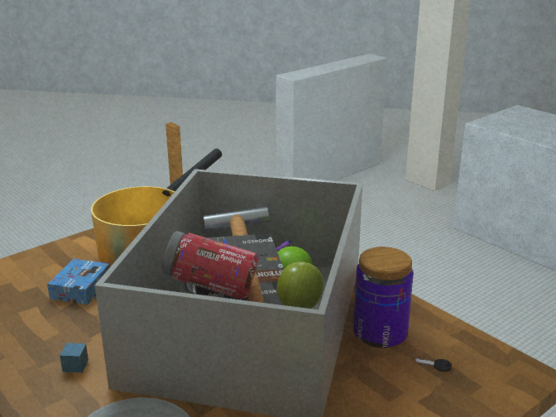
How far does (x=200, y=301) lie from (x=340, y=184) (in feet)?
1.343

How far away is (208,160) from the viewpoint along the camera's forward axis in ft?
4.732

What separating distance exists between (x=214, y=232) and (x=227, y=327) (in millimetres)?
424

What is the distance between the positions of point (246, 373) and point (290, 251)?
30.4 centimetres

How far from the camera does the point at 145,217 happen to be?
1397 millimetres

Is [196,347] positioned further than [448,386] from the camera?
No

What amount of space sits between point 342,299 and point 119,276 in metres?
0.329

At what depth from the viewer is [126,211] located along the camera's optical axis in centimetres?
138.1

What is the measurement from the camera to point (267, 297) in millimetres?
1016

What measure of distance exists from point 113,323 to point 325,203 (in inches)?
17.66

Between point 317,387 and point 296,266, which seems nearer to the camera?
point 317,387

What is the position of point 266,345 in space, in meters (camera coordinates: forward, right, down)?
(0.884, -0.014, 0.172)

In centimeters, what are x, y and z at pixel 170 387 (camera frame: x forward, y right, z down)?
(95.2, -14.6, 24.3)

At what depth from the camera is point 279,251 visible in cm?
119.0

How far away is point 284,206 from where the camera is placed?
1.239 m

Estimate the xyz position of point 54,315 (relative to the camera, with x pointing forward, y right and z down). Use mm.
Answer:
(1141, -365, 175)

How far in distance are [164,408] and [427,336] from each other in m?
0.420

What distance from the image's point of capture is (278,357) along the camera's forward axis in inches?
34.97

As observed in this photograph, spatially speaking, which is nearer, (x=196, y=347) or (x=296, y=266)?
(x=196, y=347)

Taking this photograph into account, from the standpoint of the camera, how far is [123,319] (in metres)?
0.919

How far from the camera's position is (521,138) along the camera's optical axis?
2595 millimetres
